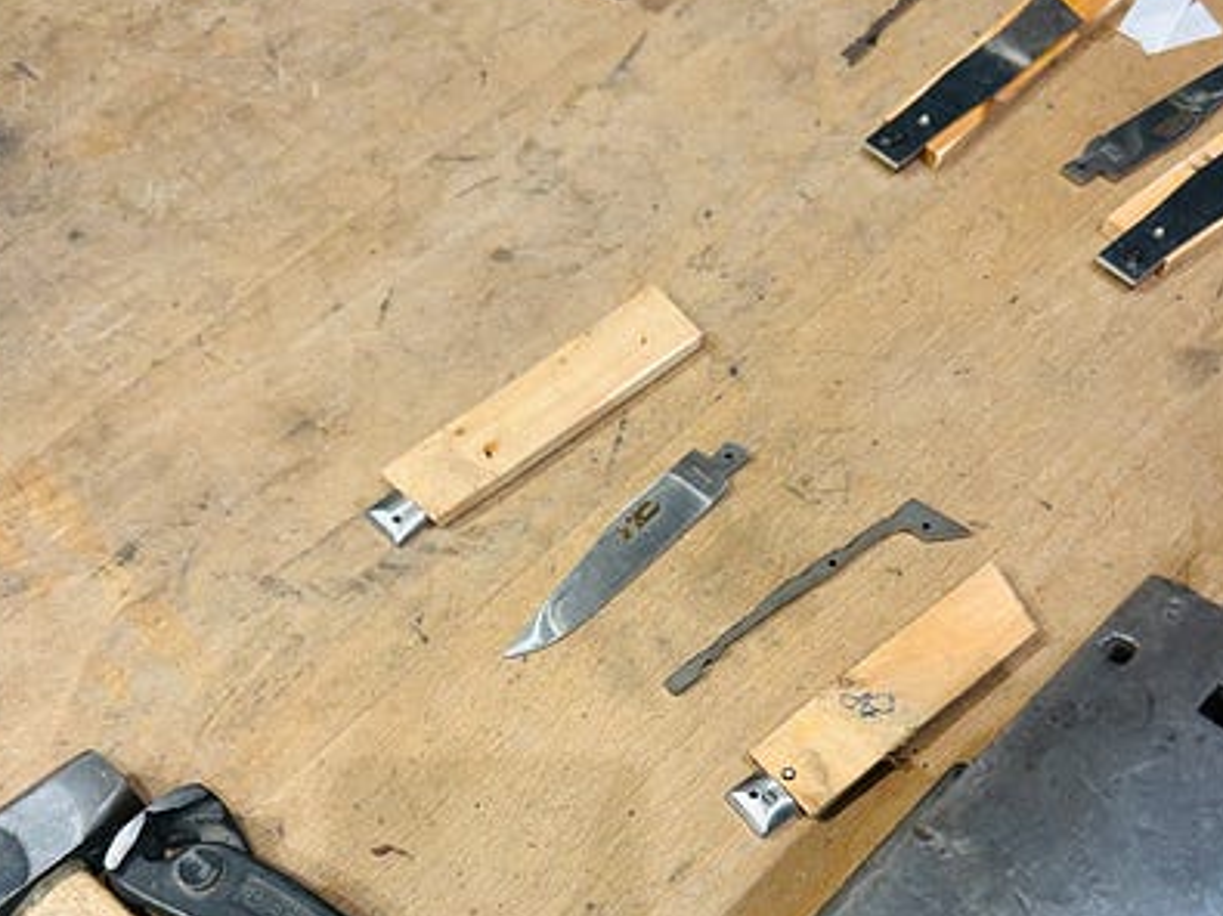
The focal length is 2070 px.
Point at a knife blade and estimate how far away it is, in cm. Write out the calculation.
Position in the image: (633, 543)
Endpoints: (506, 657), (738, 444)
Size in the image = √((738 - 506)² + (657 - 444)²) = 315 px
Real size ≈ 10.2 cm
Distance from the camera = focal length · real size / size in the image = 2070 · 10.2 / 315 = 67.0 cm
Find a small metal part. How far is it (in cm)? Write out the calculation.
Position in the image: (815, 577)
Endpoints: (664, 682), (933, 509)
Size in the image = √((933 - 664)² + (682 - 509)²) = 320 px
Real size ≈ 10.3 cm
Distance from the camera = focal length · real size / size in the image = 2070 · 10.3 / 320 = 66.6 cm
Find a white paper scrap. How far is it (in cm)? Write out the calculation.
Position in the image: (1168, 13)
Endpoints: (1119, 32), (1199, 1)
Size in the image = √((1199 - 1119)² + (32 - 1)²) = 86 px
Real size ≈ 3.2 cm
Distance from the camera = focal length · real size / size in the image = 2070 · 3.2 / 86 = 77.0 cm
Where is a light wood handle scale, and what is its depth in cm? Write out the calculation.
Position in the image: (543, 406)
Endpoints: (407, 496), (682, 314)
Size in the image = √((682 - 407)² + (496 - 314)²) = 330 px
Real size ≈ 11.0 cm
Distance from the camera = focal length · real size / size in the image = 2070 · 11.0 / 330 = 69.0 cm
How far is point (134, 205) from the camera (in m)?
0.744
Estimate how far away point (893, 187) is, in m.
0.738
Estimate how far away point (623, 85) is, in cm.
76.4
